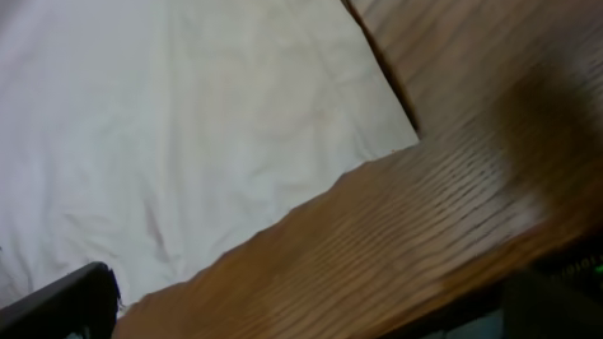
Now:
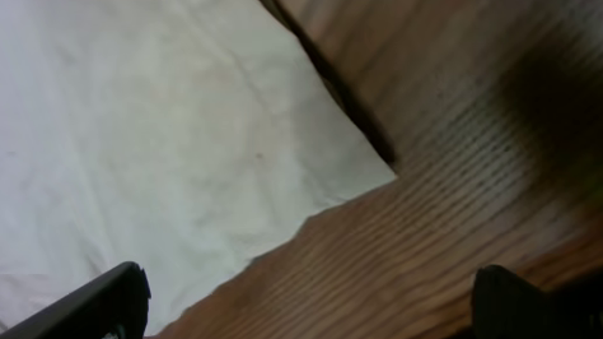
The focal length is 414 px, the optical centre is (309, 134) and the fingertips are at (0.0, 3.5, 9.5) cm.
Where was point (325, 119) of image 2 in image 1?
[375, 88]
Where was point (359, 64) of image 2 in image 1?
[399, 53]
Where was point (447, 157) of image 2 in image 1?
[458, 152]
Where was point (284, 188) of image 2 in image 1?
[334, 142]
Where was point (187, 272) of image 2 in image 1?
[234, 216]
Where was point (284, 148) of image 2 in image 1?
[341, 109]
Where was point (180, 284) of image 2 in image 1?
[224, 228]
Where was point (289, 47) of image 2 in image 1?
[356, 35]
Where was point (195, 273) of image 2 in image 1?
[240, 218]
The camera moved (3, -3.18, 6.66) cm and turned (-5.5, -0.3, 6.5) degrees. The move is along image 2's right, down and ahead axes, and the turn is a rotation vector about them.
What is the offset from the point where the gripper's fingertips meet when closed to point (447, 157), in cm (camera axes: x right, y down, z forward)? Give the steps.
In image 1: (458, 152)
Lens distortion: small
Without the rotation = (458, 152) rotated by (5.5, 0.3, -6.5) degrees = (460, 95)
Parallax in y = 95 − 157 = -62 px
Pixels from centre = 95 − 134 = -39 px
Depth = (focal length × move down − pixels from centre × move ahead) / parallax = (414 × (-3.18) − (-39) × 6.66) / (-62) = (-1316.52 − (-259.74)) / (-62) = -1056.78 / (-62) = 17.0 cm
Right of the camera = (x − centre x) × depth / focal length = (447 − 309) × 17.0 / 414 = 5.7 cm
Down from the camera = (y − centre y) × depth / focal length = (157 − 134) × 17.0 / 414 = 0.9 cm
From the fingertips = (right, down, depth) − fingertips = (5.7, 0.9, 17.0) − (0.0, 3.5, 9.5) = (5.7, -2.6, 7.5) cm
Between the fingers? no
